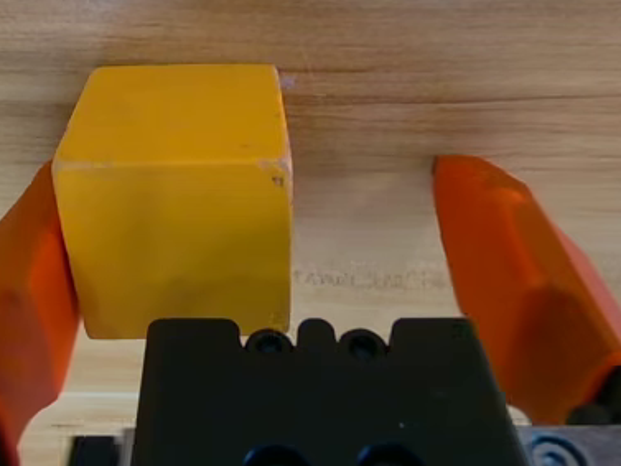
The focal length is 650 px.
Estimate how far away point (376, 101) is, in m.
0.14
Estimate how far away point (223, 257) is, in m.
0.11
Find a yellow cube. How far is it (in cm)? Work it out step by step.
Pixel: (173, 173)
Edge pixels: (58, 205), (290, 194)
Apparent size = sqrt((290 - 58)^2 + (205 - 194)^2) = 232 px
Real size ≈ 3.8 cm
Distance = focal length * real size / apparent size = 650 * 3.8 / 232 = 10.6 cm
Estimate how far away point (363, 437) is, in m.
0.07
